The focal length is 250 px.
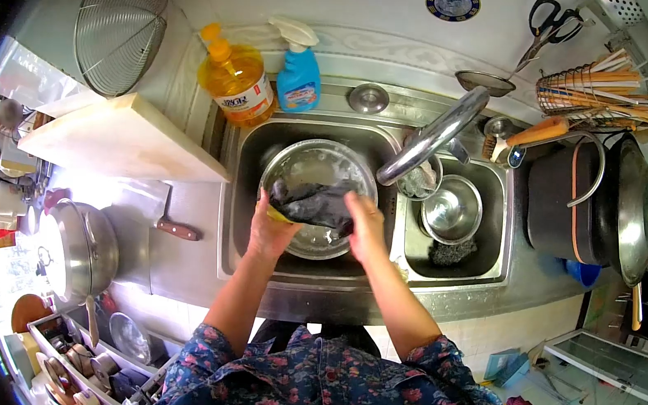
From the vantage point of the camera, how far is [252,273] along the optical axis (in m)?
0.40

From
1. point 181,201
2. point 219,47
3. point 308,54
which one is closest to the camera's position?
point 219,47

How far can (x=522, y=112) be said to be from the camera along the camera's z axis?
469 mm

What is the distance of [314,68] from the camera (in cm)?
41.0

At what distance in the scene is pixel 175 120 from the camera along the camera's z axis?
36.7 centimetres

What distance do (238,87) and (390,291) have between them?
46.3cm

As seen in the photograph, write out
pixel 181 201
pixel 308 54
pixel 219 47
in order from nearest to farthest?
pixel 219 47 < pixel 308 54 < pixel 181 201

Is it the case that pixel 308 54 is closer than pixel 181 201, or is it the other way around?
pixel 308 54

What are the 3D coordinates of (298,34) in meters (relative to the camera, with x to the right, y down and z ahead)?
(-0.045, -0.249, 0.314)

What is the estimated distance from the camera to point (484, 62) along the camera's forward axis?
1.141 feet

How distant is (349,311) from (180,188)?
50.8 cm

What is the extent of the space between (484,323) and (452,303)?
3.917 feet

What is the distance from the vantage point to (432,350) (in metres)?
0.31

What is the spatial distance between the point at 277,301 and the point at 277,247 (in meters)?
0.18

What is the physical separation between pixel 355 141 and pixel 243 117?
1.437 ft

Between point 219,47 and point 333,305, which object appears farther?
point 333,305

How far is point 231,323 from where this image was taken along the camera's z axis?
33.3 centimetres

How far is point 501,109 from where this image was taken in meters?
0.48

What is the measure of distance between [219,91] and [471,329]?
5.941 feet

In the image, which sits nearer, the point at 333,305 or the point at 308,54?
the point at 308,54

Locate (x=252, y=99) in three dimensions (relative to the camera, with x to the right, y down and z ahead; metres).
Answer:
(-0.138, -0.192, 0.433)

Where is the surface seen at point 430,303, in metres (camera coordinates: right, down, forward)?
(0.251, 0.246, 0.535)

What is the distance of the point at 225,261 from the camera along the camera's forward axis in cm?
53.8
